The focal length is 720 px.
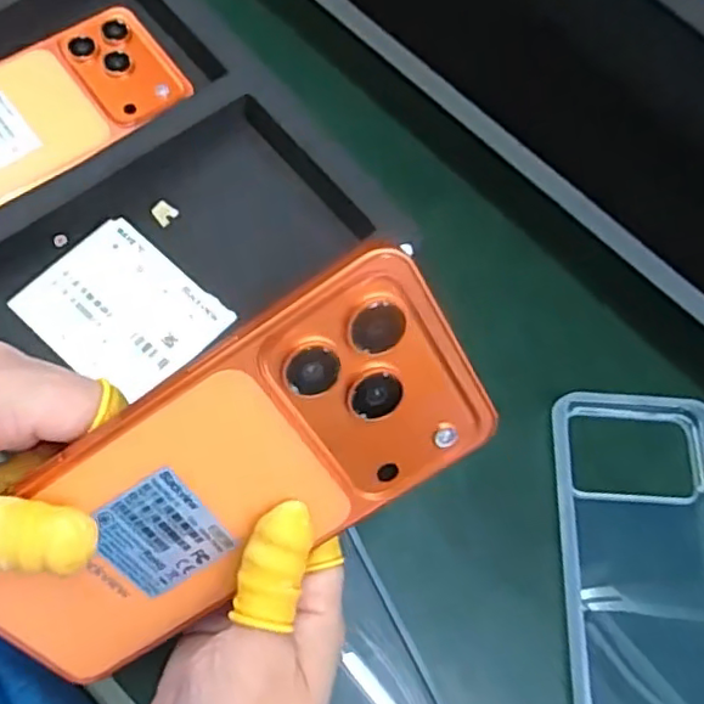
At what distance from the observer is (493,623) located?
0.33m

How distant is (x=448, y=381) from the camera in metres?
0.21

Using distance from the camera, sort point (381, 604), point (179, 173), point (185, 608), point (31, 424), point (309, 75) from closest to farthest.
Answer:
point (31, 424) → point (185, 608) → point (381, 604) → point (179, 173) → point (309, 75)

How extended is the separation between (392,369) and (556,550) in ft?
0.62

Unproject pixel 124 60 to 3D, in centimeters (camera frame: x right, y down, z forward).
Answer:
(-12.3, -15.5, 38.5)

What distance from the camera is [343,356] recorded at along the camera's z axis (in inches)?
7.59

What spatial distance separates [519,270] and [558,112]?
7.8 centimetres

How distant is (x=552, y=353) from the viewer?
0.38 metres

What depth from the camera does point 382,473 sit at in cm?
21.7

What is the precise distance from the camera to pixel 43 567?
0.574 feet

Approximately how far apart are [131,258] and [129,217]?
0.91 inches

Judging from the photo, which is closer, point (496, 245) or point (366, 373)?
point (366, 373)

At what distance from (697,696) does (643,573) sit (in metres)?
0.06

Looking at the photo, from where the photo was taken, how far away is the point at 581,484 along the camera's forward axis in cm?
35.8

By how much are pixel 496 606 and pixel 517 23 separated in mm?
265

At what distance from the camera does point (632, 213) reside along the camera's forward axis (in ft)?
1.25

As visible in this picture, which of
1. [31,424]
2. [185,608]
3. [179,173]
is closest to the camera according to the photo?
[31,424]

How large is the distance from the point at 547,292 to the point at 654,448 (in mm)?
94

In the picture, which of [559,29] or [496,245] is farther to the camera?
[496,245]

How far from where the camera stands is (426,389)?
206 millimetres

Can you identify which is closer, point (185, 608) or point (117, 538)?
point (117, 538)

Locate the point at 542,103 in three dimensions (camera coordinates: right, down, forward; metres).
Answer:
(0.091, -0.120, 0.378)

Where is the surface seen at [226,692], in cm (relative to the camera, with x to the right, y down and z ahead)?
(-3.5, 9.6, 19.3)
